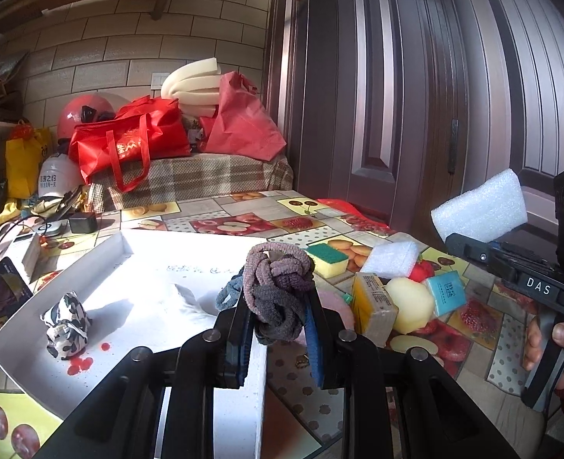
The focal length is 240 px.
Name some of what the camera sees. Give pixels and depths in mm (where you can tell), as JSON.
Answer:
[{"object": "green-yellow sponge", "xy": [327, 260], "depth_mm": 338}, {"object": "blue-grey hair tie", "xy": [228, 293]}, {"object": "white box", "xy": [238, 407], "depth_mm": 139}, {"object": "brown door", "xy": [416, 96], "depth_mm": 609}, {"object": "camouflage cloth ball", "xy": [67, 330]}, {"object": "yellow pack", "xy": [372, 308], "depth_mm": 194}]

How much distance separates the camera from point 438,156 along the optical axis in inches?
19.83

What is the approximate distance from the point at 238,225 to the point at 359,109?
0.714 meters

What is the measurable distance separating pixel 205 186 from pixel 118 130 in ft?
1.189

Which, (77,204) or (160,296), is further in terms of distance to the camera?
(77,204)

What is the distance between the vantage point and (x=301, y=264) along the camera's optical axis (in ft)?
0.328

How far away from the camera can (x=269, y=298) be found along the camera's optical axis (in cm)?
9.2

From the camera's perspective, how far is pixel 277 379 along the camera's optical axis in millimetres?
173

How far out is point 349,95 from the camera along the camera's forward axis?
869mm

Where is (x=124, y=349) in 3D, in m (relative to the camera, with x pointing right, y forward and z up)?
(-0.146, 0.166, -0.111)

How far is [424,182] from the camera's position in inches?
21.83

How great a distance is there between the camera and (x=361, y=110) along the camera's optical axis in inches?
32.94

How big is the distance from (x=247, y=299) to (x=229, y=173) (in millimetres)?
754

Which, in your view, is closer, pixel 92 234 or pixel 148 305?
pixel 148 305

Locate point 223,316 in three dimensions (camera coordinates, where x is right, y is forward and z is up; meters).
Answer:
(-0.023, 0.090, -0.035)

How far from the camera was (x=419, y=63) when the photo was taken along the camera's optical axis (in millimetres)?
555

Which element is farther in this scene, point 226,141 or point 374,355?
point 226,141

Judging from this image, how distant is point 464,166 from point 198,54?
3.817 feet
